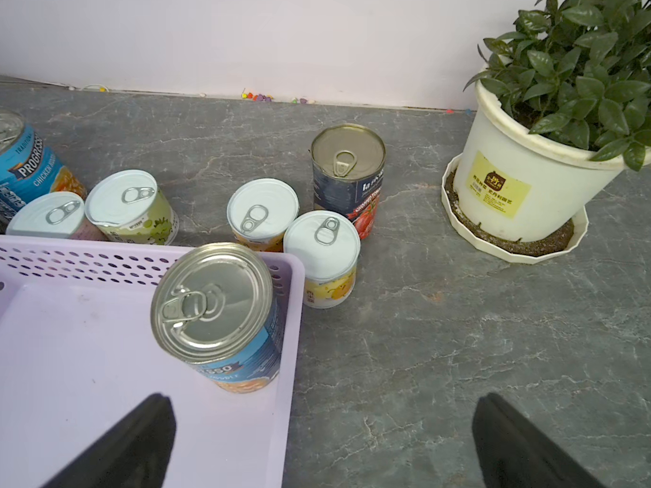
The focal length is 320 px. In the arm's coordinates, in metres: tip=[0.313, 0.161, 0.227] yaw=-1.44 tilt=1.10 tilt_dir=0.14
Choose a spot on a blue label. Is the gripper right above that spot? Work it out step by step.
Blue label: pixel (246, 372)
Where the gripper would land: (328, 459)
Gap right in the image ≈ -0.059 m
Gap up in the image ≈ 0.047 m
Image right, in the arm's axes = (cos(yaw), sin(yaw)) = (cos(-1.44), sin(-1.44)) = (0.130, -0.991)
Image up, in the arm's axes = (-sin(yaw), cos(yaw)) = (0.991, 0.130)
Move = gap right · image right + gap up · image up = -0.059 · (0.130, -0.991) + 0.047 · (0.991, 0.130) = (0.039, 0.065) m
Target = tip + move = (0.313, 0.161) + (0.039, 0.065) = (0.352, 0.226) m
Length of the move = √(0.039² + 0.065²) = 0.076 m
Lined up (within 0.02 m)? 0.076 ≥ 0.02, so no
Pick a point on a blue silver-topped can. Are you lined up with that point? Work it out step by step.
Blue silver-topped can: pixel (215, 310)
Where the gripper would land: (328, 459)
Gap right in the image ≈ -0.077 m
Gap up in the image ≈ 0.075 m
Image right, in the arm's axes = (cos(yaw), sin(yaw)) = (cos(-1.44), sin(-1.44)) = (0.130, -0.991)
Image up, in the arm's axes = (-sin(yaw), cos(yaw)) = (0.991, 0.130)
Move = gap right · image right + gap up · image up = -0.077 · (0.130, -0.991) + 0.075 · (0.991, 0.130) = (0.064, 0.086) m
Target = tip + move = (0.313, 0.161) + (0.064, 0.086) = (0.377, 0.247) m
Length of the move = √(0.064² + 0.086²) = 0.107 m
Lined up (within 0.02 m)? 0.107 ≥ 0.02, so no
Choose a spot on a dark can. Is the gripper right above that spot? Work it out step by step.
Dark can: pixel (348, 148)
Where the gripper would land: (328, 459)
Gap right in the image ≈ 0.024 m
Gap up in the image ≈ 0.235 m
Image right, in the arm's axes = (cos(yaw), sin(yaw)) = (cos(-1.44), sin(-1.44)) = (0.130, -0.991)
Image up, in the arm's axes = (-sin(yaw), cos(yaw)) = (0.991, 0.130)
Move = gap right · image right + gap up · image up = 0.024 · (0.130, -0.991) + 0.235 · (0.991, 0.130) = (0.236, 0.007) m
Target = tip + move = (0.313, 0.161) + (0.236, 0.007) = (0.549, 0.168) m
Length of the move = √(0.236² + 0.007²) = 0.236 m
Lined up (within 0.02 m)? 0.236 ≥ 0.02, so no
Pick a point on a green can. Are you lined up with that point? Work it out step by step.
Green can: pixel (129, 209)
Where the gripper would land: (328, 459)
Gap right in the image ≈ -0.207 m
Gap up in the image ≈ 0.202 m
Image right, in the arm's axes = (cos(yaw), sin(yaw)) = (cos(-1.44), sin(-1.44)) = (0.130, -0.991)
Image up, in the arm's axes = (-sin(yaw), cos(yaw)) = (0.991, 0.130)
Move = gap right · image right + gap up · image up = -0.207 · (0.130, -0.991) + 0.202 · (0.991, 0.130) = (0.173, 0.231) m
Target = tip + move = (0.313, 0.161) + (0.173, 0.231) = (0.486, 0.392) m
Length of the move = √(0.173² + 0.231²) = 0.289 m
Lined up (within 0.02 m)? 0.289 ≥ 0.02, so no
